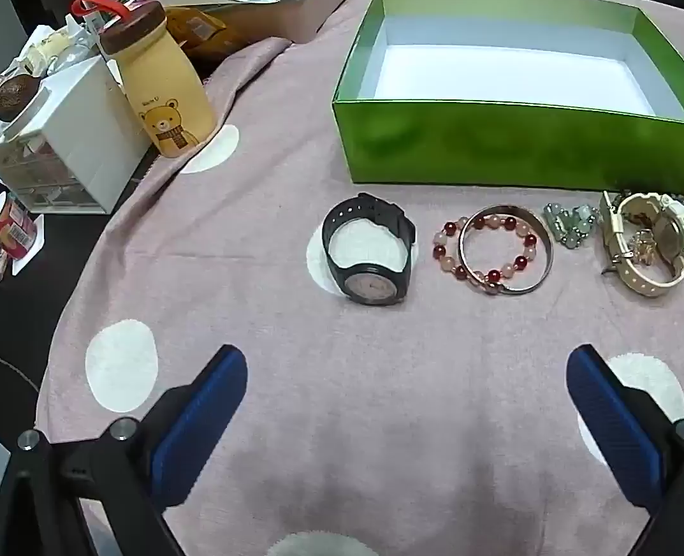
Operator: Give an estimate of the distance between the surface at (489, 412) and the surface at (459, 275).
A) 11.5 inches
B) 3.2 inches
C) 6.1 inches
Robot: B)
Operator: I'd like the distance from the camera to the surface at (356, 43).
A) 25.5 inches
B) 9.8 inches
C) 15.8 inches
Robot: B)
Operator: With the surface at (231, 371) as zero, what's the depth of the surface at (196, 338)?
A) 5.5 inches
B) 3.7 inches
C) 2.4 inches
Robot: A)
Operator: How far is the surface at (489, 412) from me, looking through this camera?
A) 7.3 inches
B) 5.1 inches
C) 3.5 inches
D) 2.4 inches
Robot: A)
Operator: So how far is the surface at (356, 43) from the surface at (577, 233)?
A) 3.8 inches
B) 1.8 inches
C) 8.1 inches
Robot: C)
